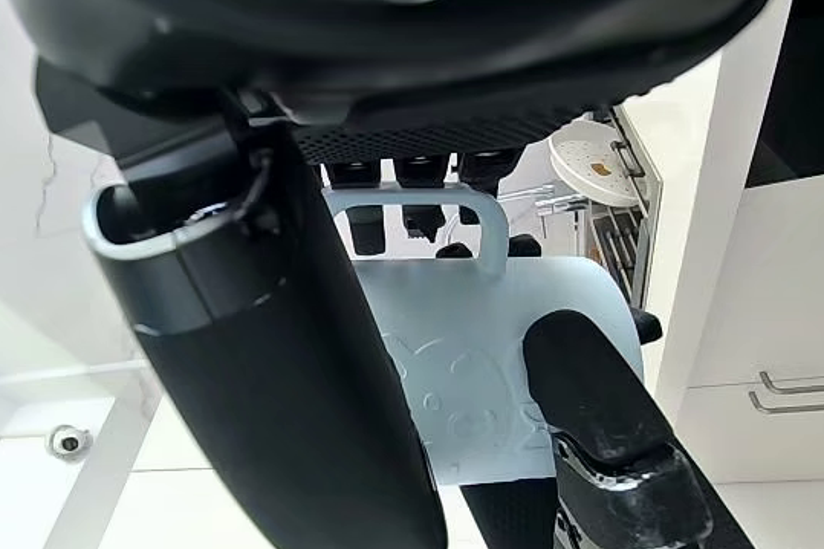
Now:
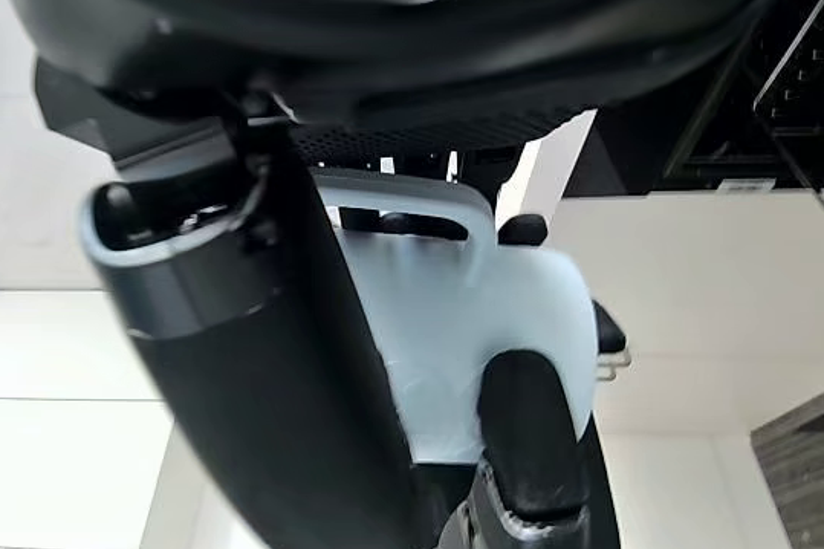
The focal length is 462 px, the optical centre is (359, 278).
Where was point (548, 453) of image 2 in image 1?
moved
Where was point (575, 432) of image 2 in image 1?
moved
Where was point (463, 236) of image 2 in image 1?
moved
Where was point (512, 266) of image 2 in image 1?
moved
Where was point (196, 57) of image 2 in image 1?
on the gripper
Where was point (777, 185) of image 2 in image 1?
out of view
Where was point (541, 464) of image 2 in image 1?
moved
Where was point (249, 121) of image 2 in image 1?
on the gripper
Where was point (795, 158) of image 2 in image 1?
out of view
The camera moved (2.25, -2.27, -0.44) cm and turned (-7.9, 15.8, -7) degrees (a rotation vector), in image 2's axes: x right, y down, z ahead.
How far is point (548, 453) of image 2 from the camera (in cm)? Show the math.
Match in image 1: it moved, so can't triangulate
Depth ≈ 11.6 cm
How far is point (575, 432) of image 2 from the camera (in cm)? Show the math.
Match in image 1: it moved, so can't triangulate
Depth ≈ 11.8 cm
